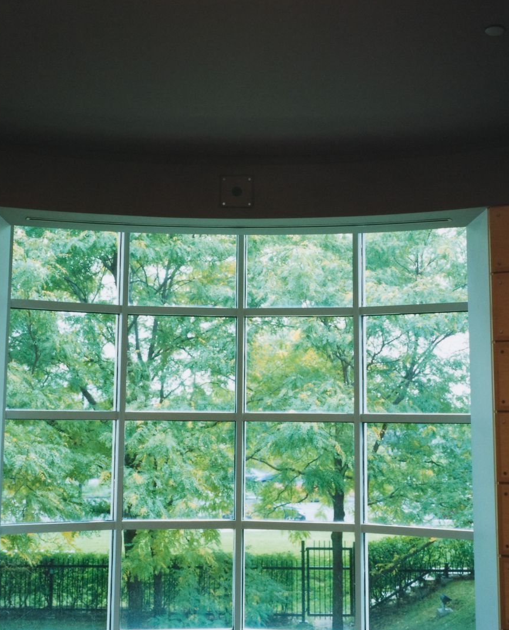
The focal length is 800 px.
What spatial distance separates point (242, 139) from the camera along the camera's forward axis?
193 inches

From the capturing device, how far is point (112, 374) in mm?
5918

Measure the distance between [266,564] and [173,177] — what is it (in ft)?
9.58

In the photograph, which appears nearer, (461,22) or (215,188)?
(461,22)

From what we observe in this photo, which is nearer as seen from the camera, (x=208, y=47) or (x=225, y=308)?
(x=208, y=47)

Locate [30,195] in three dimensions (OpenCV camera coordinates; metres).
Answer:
(-1.43, -0.76, 5.05)

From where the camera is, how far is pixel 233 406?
6079 mm

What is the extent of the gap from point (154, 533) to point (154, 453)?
0.58 meters

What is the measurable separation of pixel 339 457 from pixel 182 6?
3672 mm

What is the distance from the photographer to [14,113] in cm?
444

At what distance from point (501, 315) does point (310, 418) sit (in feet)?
5.67

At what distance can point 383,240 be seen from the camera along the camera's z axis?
5.88m

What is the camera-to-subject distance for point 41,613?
18.4 ft

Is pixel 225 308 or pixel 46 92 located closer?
pixel 46 92

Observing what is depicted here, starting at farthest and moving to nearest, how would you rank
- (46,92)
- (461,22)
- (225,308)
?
(225,308) → (46,92) → (461,22)

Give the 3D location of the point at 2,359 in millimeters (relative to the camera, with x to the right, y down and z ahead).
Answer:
(-1682, 294, 5327)

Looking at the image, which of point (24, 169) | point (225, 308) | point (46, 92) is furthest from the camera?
point (225, 308)

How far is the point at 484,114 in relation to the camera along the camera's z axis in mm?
4437

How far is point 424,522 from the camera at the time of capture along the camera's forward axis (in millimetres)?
5656

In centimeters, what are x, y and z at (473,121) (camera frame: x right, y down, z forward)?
(125, -111, 454)

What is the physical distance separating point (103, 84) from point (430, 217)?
2.29 metres

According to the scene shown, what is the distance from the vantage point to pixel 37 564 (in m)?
5.61

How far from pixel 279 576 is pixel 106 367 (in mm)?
1996
